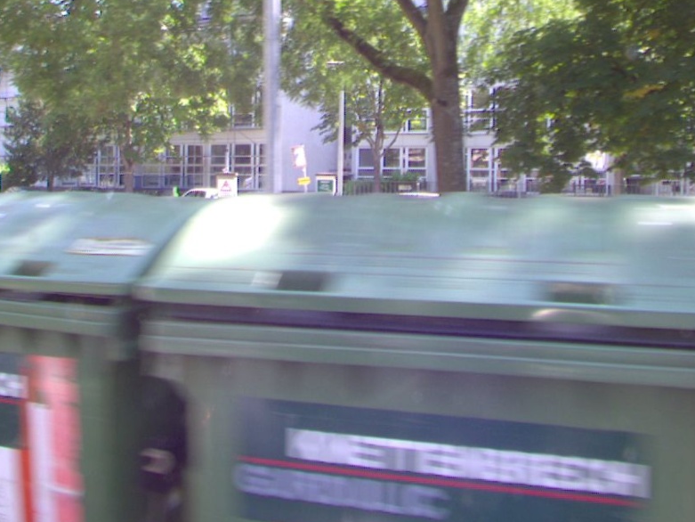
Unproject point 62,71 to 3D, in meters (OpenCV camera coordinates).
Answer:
(-4.74, -3.03, 14.14)

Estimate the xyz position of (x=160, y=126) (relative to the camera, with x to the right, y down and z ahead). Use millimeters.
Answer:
(-10393, -7190, 47760)

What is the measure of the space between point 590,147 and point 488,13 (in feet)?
15.9

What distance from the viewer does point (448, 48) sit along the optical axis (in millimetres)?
12745

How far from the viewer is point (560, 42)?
603 inches

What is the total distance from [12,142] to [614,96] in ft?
144

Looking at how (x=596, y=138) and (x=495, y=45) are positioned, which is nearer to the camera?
(x=596, y=138)

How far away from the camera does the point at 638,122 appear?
600 inches

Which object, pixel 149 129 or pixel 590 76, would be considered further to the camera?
pixel 149 129

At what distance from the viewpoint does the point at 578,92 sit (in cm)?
1633

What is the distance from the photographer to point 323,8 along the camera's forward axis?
1708 centimetres

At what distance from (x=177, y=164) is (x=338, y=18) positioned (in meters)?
42.7

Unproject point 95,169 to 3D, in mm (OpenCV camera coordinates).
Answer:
(-17663, -6164, 60064)

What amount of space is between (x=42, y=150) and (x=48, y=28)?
40354 millimetres

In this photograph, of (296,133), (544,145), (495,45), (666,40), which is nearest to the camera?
(544,145)

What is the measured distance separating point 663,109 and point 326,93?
8740 mm

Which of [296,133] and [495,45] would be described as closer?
[495,45]

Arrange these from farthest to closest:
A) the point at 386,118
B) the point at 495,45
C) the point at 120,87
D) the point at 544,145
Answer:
the point at 386,118
the point at 495,45
the point at 544,145
the point at 120,87

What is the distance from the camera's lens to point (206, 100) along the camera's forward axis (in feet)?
62.6

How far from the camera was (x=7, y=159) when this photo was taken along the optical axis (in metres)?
50.8

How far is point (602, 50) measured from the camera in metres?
15.8

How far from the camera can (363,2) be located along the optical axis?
14.7 metres

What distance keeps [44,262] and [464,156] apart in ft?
36.0
